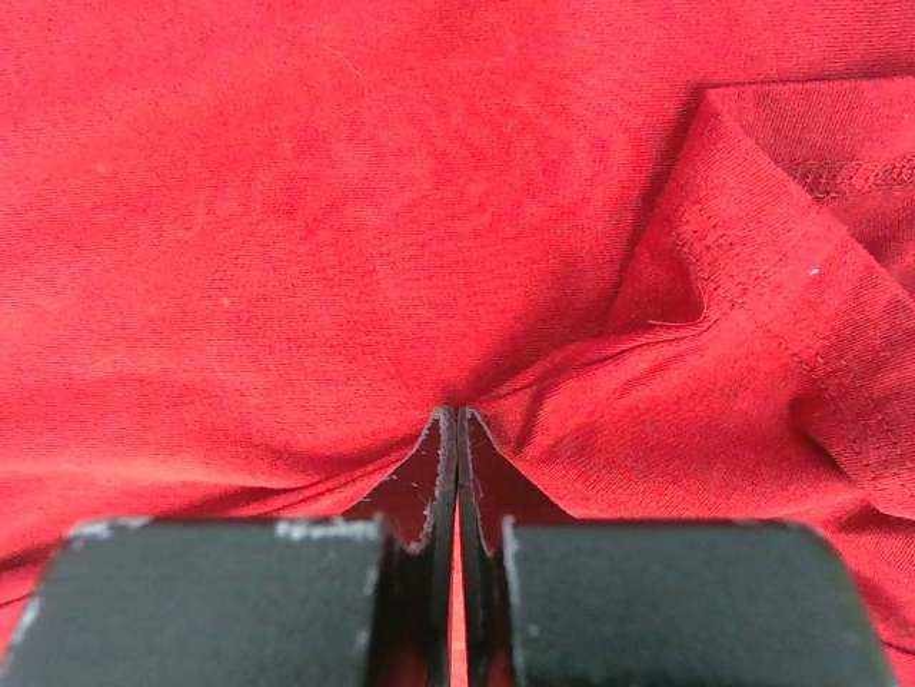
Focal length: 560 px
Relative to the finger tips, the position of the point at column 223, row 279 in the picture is higher.
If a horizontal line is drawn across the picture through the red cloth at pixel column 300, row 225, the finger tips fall below it.
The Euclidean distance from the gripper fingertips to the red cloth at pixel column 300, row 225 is 2.5 in.
